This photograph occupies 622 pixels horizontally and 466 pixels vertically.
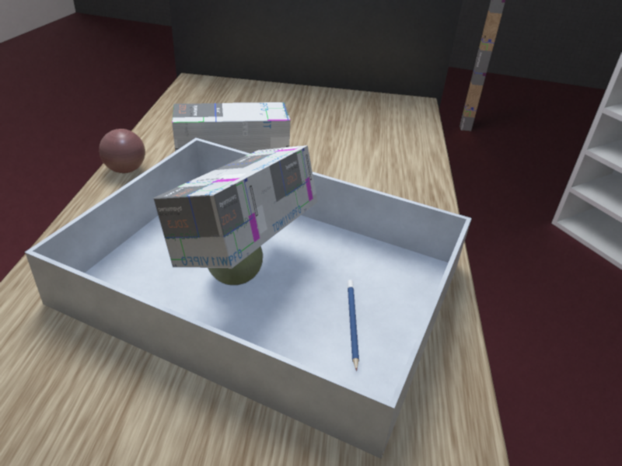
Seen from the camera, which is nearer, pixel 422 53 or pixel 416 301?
pixel 416 301

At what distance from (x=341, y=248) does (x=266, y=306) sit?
0.145m

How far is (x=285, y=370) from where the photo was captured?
0.460m

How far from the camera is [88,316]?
1.841 feet

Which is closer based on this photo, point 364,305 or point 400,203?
point 364,305

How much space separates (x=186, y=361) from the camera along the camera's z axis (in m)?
0.523

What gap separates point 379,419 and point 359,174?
1.605 ft

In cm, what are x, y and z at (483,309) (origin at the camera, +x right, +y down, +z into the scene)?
(54.9, 24.3, 168.4)

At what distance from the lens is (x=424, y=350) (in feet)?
1.871

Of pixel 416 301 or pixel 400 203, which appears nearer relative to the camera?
pixel 416 301

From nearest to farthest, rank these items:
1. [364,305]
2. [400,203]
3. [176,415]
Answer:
[176,415], [364,305], [400,203]

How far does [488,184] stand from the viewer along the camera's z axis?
2.307m

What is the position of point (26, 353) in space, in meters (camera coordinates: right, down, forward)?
(-0.287, 0.122, 0.536)

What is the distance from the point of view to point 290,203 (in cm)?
59.6

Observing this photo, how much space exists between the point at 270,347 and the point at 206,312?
88 mm

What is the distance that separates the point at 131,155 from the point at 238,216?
358 mm

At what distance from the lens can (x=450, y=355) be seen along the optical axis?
56.7 cm

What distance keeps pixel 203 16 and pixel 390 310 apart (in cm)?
77.7

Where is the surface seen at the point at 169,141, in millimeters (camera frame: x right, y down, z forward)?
(-242, -157, 910)

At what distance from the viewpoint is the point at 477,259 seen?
188.8 cm

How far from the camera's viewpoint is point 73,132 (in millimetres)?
2465

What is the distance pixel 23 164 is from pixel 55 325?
1.930 metres

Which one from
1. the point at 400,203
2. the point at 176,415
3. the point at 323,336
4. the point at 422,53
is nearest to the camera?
the point at 176,415
